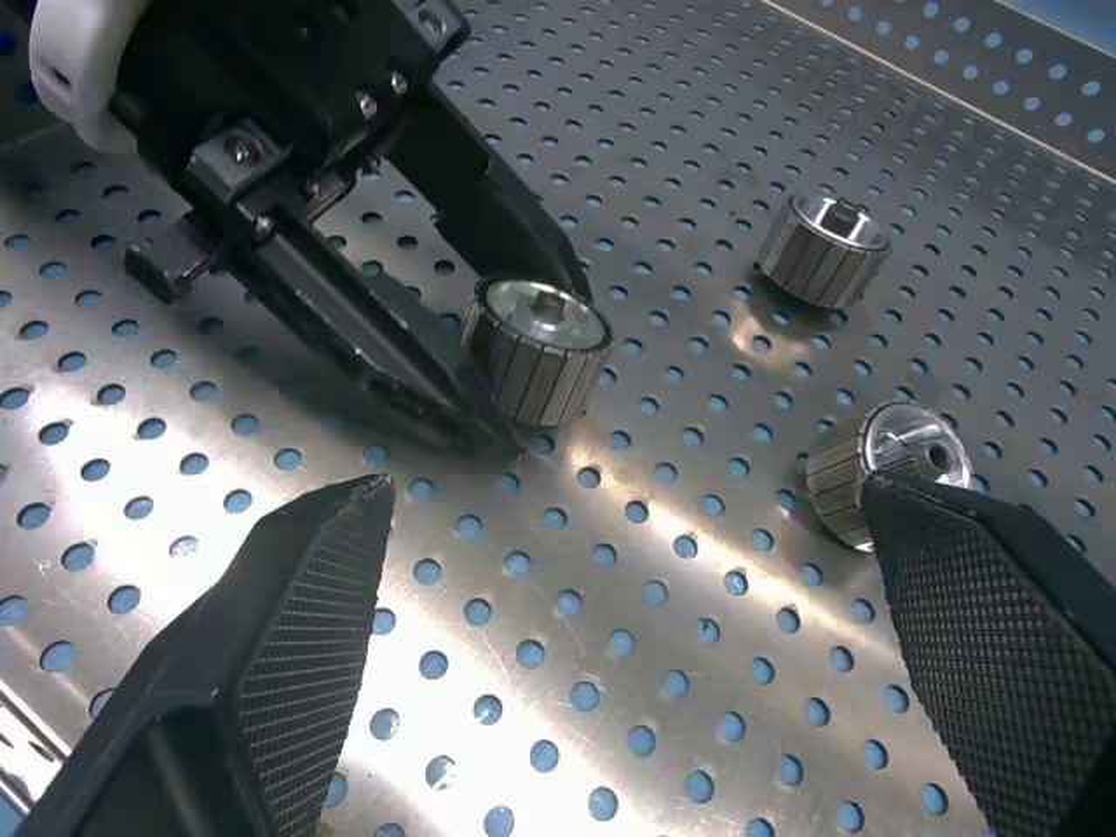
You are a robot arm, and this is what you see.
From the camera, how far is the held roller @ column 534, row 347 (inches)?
7.1 in
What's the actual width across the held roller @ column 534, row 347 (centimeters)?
3.8 cm
